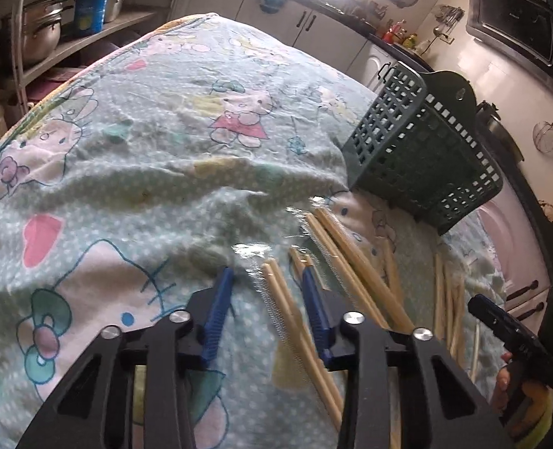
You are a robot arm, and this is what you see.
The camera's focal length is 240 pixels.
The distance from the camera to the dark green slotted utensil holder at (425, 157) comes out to 18.0 cm.
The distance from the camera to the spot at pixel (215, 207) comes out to 13.5 cm.
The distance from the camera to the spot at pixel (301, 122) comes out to 24.0 cm.
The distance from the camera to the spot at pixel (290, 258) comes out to 14.4 cm.
